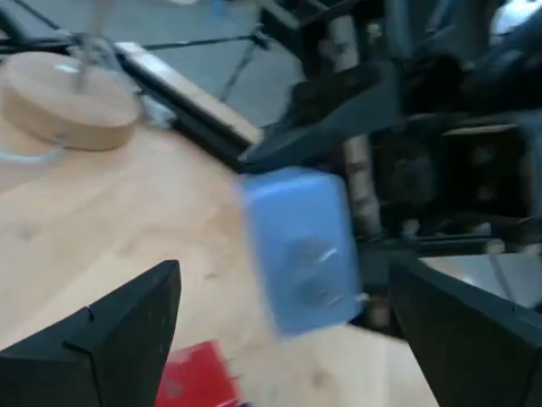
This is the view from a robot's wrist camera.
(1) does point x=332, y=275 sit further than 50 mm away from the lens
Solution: Yes
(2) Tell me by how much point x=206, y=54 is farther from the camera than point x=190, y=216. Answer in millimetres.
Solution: 3082 mm
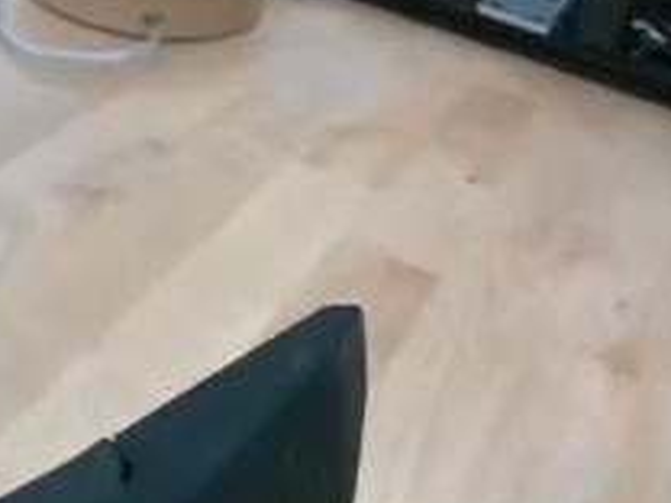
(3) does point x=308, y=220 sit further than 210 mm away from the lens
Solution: Yes
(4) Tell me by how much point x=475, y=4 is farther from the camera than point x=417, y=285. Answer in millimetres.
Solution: 255 mm
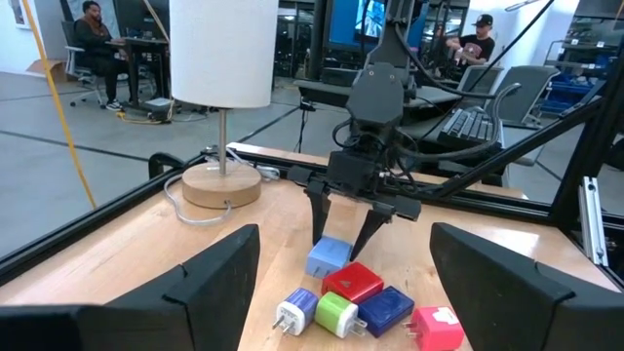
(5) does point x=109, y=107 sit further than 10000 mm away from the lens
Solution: No
